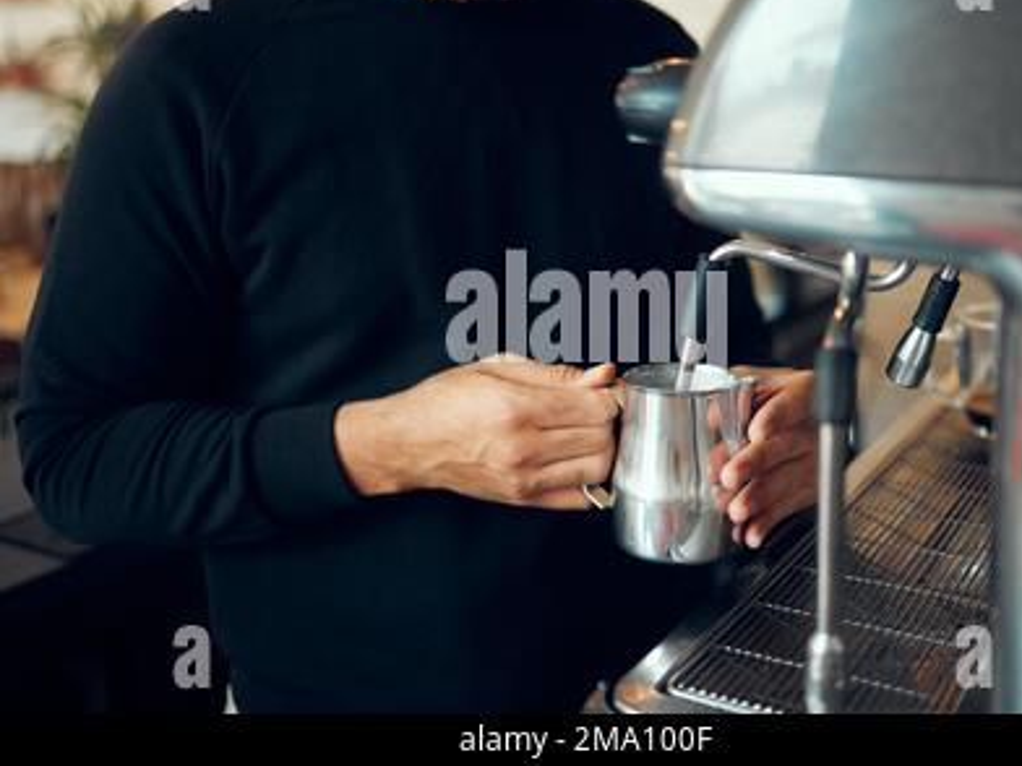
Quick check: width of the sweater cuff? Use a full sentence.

The width of the sweater cuff is 7.0 cm.

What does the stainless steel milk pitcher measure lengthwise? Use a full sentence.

In the real world, the longest dimension of the stainless steel milk pitcher is about 10.9 cm.

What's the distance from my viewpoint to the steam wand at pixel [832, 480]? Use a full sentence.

Measured from the camera, the steam wand at pixel [832, 480] is 82.1 cm away.

